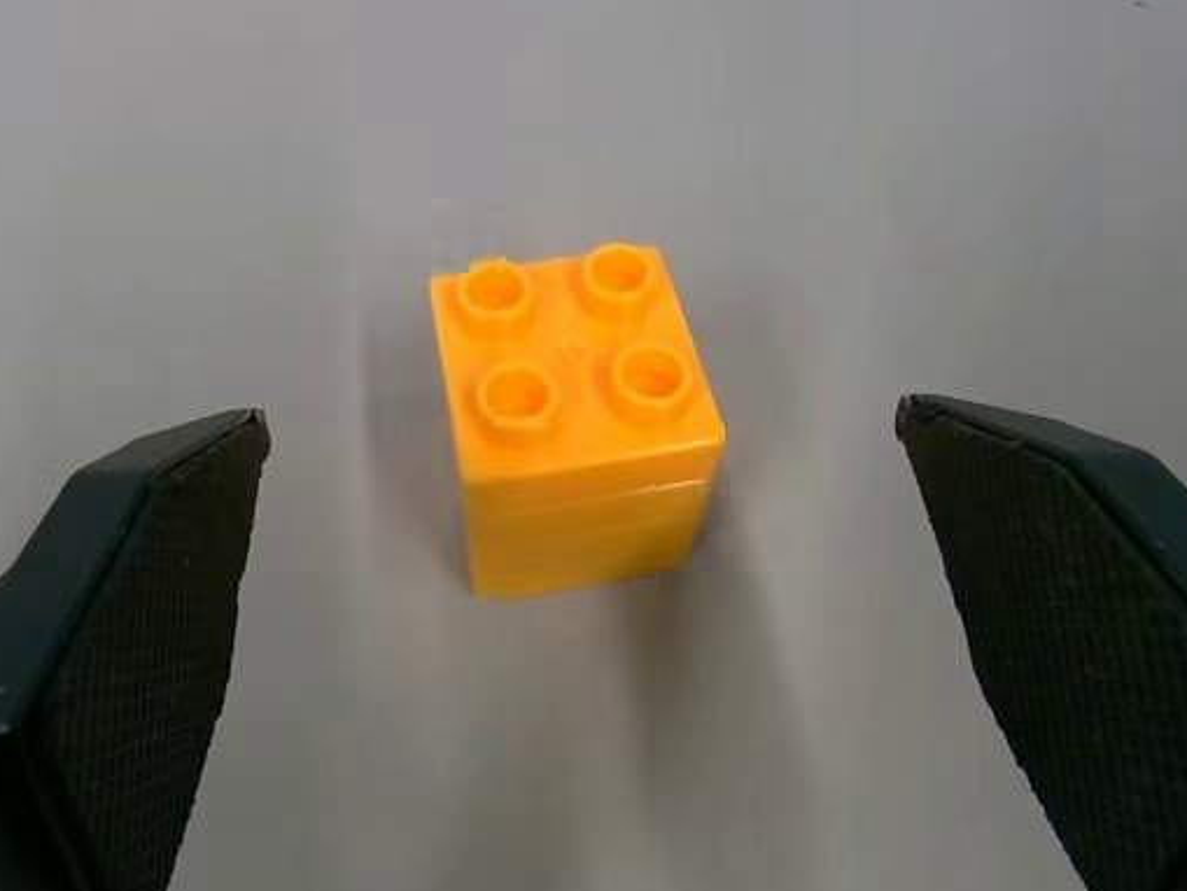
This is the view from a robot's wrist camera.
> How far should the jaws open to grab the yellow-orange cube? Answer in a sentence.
I'd say 32 mm.
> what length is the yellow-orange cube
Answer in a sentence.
My estimate is 46 mm.
